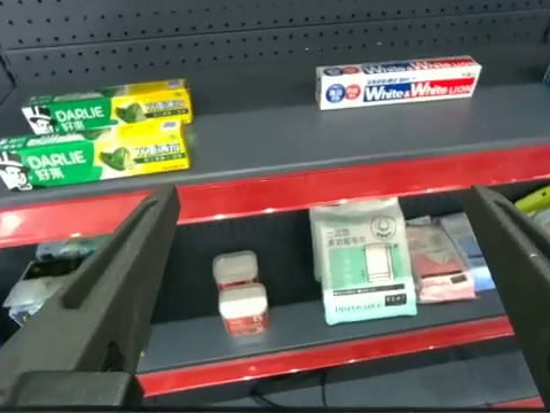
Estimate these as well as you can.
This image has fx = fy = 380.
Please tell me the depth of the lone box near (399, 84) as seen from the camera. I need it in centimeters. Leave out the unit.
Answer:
46.9
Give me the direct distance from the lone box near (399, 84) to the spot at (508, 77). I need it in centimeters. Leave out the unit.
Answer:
19.9
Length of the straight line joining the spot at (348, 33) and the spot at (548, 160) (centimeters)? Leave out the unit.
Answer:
35.4
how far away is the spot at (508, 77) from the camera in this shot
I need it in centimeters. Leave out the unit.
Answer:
53.5
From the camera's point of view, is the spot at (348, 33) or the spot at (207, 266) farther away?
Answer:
spot at (207, 266)
